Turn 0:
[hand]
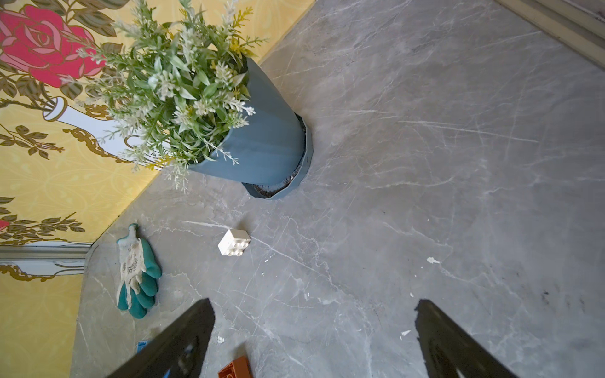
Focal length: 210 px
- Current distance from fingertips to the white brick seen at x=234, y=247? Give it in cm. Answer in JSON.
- {"result_cm": 25.3}
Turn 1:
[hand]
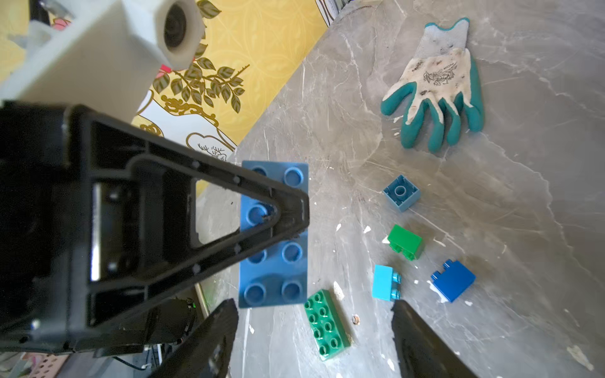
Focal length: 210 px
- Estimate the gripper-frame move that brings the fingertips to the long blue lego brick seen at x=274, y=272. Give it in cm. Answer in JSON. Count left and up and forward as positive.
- {"left_cm": 1.8, "up_cm": 0.6, "forward_cm": 1.6}
